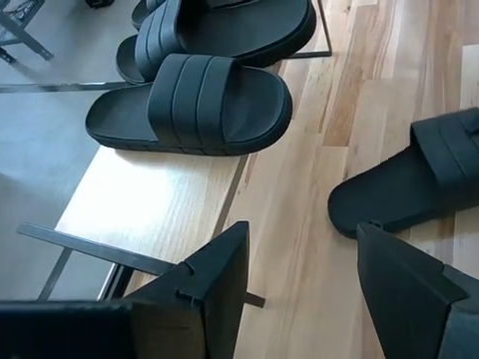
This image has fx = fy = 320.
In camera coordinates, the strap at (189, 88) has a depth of 29.2cm.
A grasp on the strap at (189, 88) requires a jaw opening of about 6.8cm.
